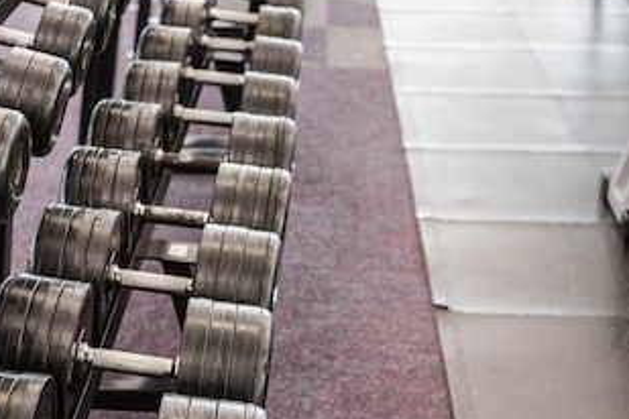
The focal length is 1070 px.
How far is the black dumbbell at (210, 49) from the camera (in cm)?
244.7
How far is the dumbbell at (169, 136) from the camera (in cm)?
204.1
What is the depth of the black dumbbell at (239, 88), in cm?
226.6
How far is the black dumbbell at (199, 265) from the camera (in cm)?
164.0
